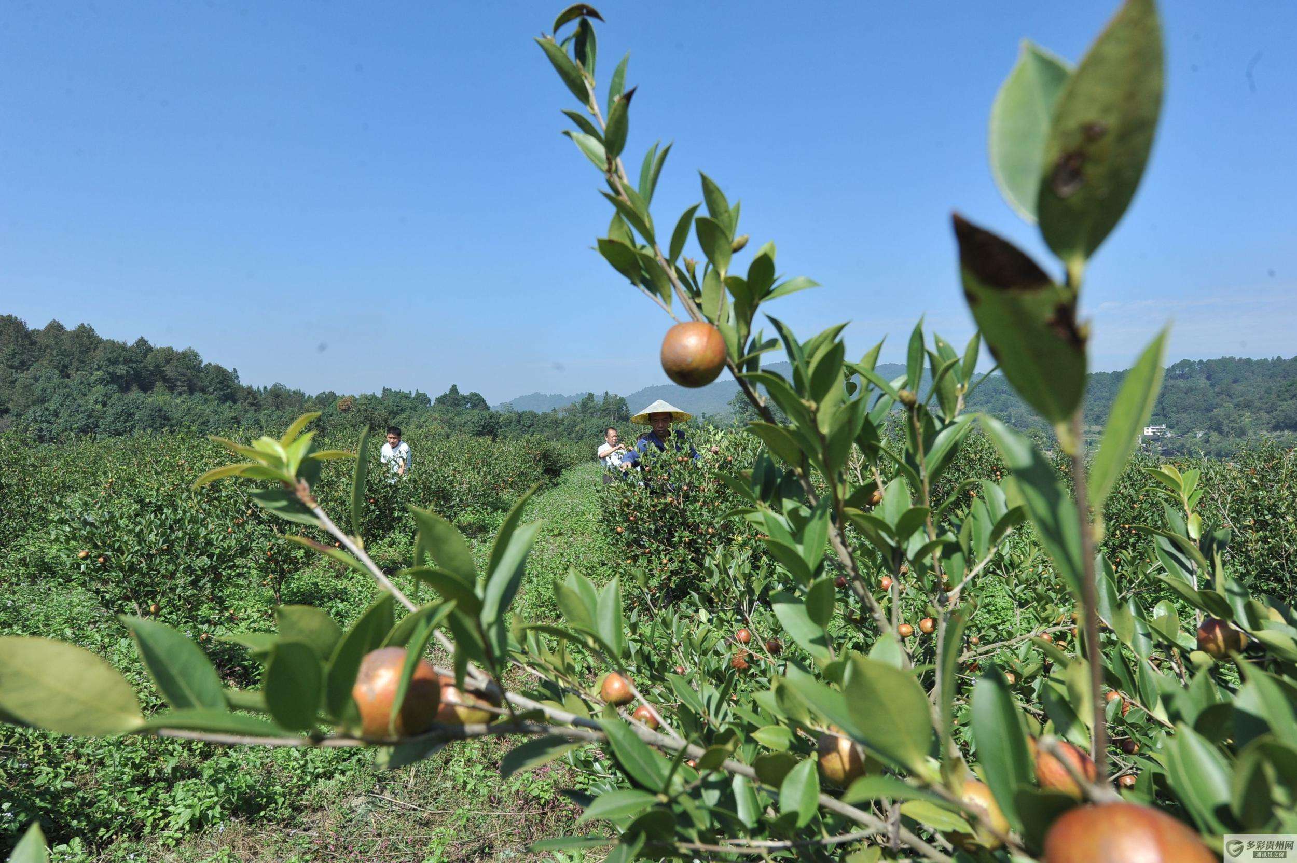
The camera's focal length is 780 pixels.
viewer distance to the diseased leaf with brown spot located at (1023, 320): 0.21 m
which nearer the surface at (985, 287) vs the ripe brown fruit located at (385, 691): the surface at (985, 287)
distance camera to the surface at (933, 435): 0.34 m
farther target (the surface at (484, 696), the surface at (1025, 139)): the surface at (484, 696)
